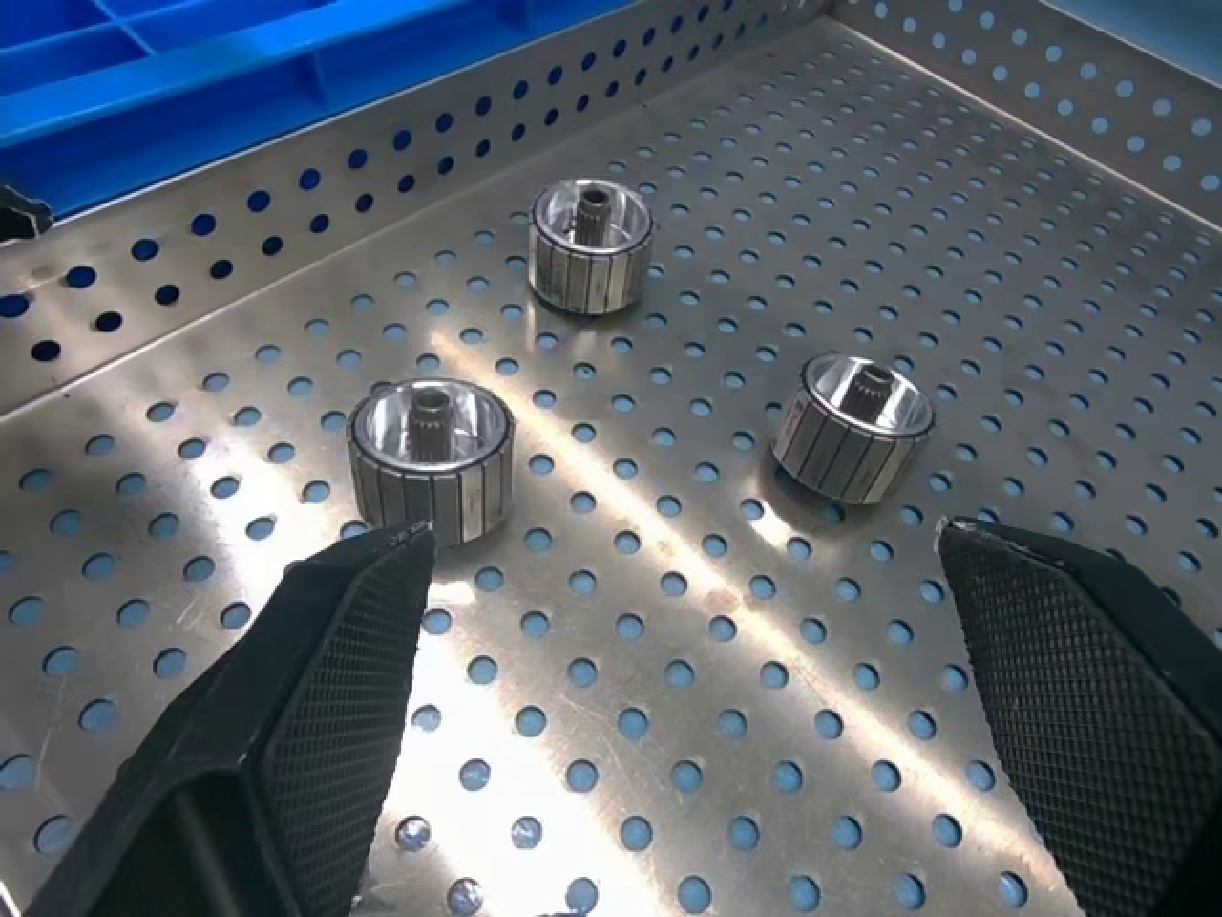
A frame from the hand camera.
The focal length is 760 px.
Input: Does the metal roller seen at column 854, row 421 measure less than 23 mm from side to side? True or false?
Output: False
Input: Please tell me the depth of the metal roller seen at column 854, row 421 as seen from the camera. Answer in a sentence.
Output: Looking through the camera, the metal roller seen at column 854, row 421 is about 189 mm away.
